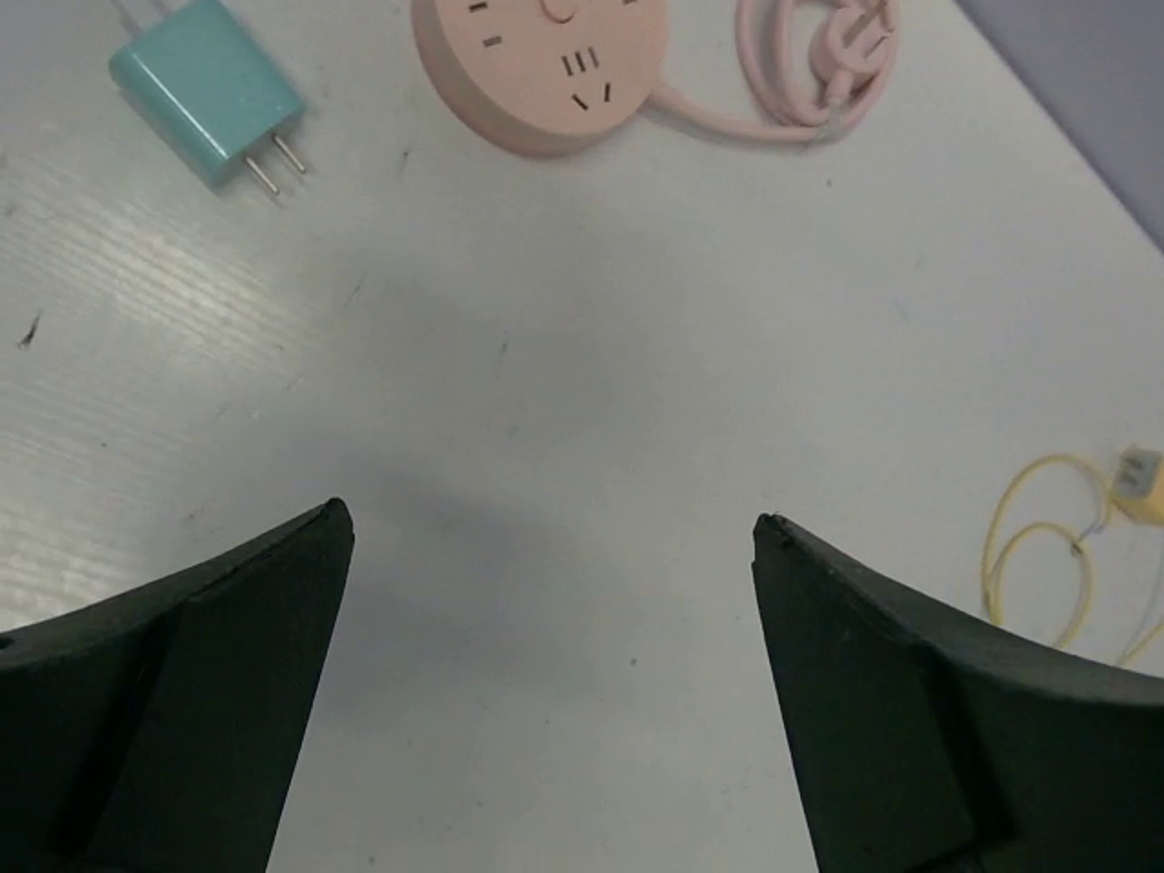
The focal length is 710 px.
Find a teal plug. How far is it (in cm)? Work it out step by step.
Pixel: (210, 88)
Edges: (170, 145), (270, 59)
Span in pixels = √((270 - 170)² + (145 - 59)²) = 132 px
Actual span ≈ 4.4 cm
Depth = focal length · actual span / span in pixels = 710 · 4.4 / 132 = 23.7 cm
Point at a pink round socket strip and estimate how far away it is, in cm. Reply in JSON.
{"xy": [548, 62], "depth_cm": 27.6}
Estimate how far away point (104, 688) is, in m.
0.073
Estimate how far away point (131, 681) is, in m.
0.078
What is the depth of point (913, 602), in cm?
9.6
